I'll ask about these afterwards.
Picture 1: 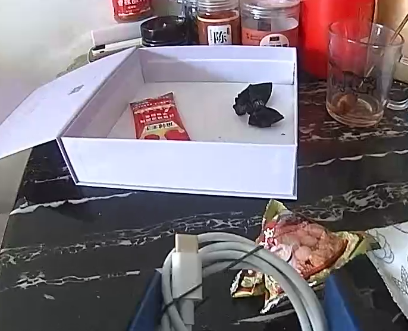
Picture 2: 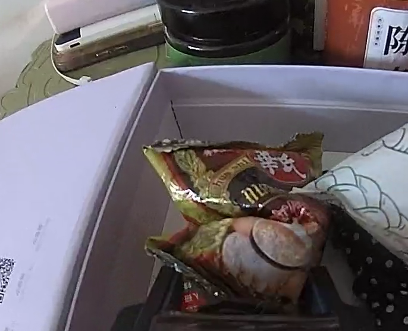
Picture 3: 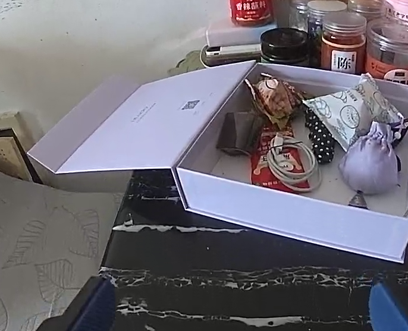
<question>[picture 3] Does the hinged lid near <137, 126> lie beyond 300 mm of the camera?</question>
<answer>Yep.</answer>
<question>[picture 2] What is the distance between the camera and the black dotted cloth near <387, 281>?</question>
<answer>The depth is 126 mm.</answer>
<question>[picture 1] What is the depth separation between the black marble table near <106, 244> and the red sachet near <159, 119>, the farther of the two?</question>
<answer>122 mm more distance.</answer>
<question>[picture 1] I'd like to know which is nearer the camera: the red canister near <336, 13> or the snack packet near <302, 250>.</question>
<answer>The snack packet.</answer>
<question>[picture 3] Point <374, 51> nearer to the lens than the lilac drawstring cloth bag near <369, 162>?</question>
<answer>Nope.</answer>
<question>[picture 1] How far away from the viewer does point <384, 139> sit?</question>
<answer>About 387 mm.</answer>
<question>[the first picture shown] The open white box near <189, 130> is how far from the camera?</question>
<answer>Looks like 425 mm.</answer>
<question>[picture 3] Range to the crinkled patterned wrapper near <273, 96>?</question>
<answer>It's about 433 mm away.</answer>
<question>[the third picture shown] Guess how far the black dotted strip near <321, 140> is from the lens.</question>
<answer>Estimated at 398 mm.</answer>
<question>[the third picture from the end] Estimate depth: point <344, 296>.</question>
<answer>Its depth is about 95 mm.</answer>
